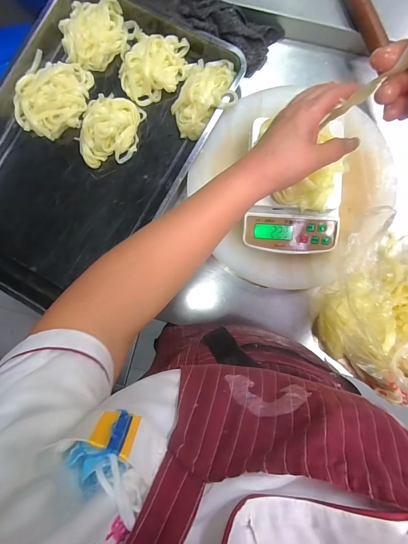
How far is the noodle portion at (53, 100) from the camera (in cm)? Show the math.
Endpoints: (67, 63), (39, 136)
Real size ≈ 15.2 cm
Size in pixels = √((67 − 39)² + (136 − 63)²) = 78 px
Focal length ≈ 300 px
Depth = focal length × real size / size in pixels = 300 × 15.2 / 78 = 58.5 cm
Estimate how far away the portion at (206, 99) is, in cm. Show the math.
Endpoints: (222, 60), (184, 138)
Real size ≈ 16.3 cm
Size in pixels = √((222 − 184)² + (138 − 60)²) = 87 px
Depth = focal length × real size / size in pixels = 300 × 16.3 / 87 = 56.2 cm
